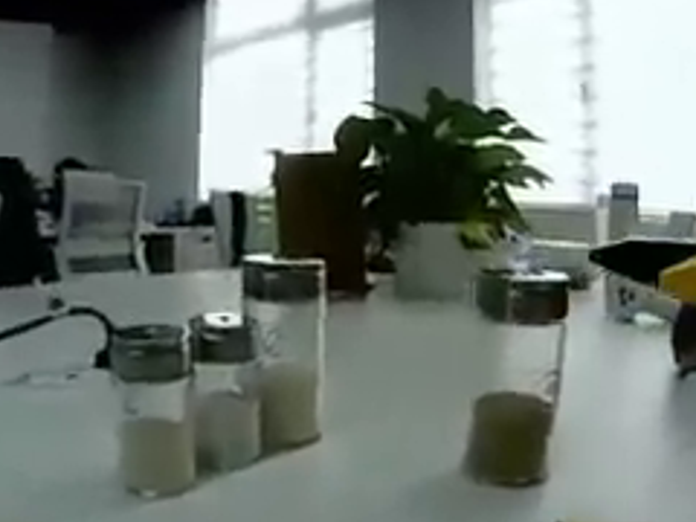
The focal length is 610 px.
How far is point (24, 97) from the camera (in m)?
4.935
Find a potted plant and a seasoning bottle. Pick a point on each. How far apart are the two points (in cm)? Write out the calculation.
Potted plant: pixel (445, 169), depth ≈ 101.8 cm
Seasoning bottle: pixel (523, 308), depth ≈ 31.8 cm
Difference in the image plane ≈ 22.3 cm
Depth difference = 101.8 - 31.8 = 70.0 cm
Total distance = sqrt(difference in the image plane^2 + depth difference^2) = sqrt(22.3^2 + 70.0^2) = 73.5 cm
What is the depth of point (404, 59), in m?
3.085
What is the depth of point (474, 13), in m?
2.732
